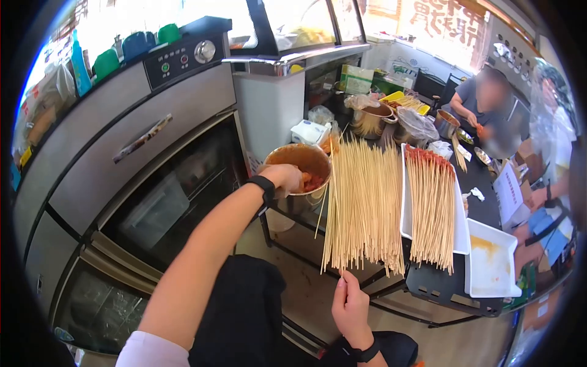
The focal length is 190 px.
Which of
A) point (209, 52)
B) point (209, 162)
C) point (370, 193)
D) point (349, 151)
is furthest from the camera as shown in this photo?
point (209, 162)

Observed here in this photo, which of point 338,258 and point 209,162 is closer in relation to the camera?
point 338,258

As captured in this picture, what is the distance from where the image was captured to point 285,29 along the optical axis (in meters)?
0.679

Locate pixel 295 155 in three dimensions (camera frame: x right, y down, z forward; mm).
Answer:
(-6, -75, 482)

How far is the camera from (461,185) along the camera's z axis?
546 mm

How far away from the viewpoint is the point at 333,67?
2.624 feet

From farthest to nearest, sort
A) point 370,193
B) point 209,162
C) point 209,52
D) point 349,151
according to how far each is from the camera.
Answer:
point 209,162 → point 349,151 → point 370,193 → point 209,52

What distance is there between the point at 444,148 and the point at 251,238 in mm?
991

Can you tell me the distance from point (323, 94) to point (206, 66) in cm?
62.2

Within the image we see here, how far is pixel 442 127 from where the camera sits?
74.0cm

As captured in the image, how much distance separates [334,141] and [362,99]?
0.191 m

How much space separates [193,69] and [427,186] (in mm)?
715

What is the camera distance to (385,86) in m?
1.004

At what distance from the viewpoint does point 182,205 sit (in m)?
0.529

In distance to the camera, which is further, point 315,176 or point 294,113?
point 294,113

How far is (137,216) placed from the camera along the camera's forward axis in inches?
14.26

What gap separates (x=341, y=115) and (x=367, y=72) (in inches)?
10.14

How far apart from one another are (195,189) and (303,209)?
1.472 feet

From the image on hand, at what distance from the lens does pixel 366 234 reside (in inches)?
16.66

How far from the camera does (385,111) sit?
749 millimetres

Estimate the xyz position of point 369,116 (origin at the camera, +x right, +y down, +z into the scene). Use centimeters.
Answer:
(26.6, -25.0, 63.3)

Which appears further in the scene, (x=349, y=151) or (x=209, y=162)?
(x=209, y=162)

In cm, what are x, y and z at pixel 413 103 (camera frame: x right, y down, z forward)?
(69.7, -48.6, 90.3)
